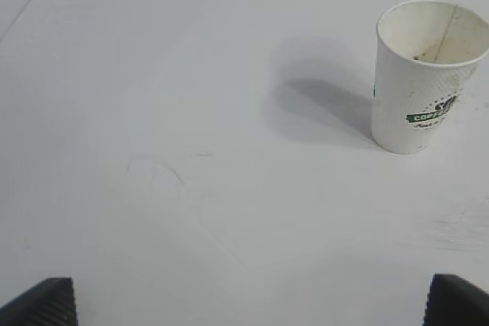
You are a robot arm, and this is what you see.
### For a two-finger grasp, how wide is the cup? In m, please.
0.076 meters

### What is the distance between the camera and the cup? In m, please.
0.367 meters

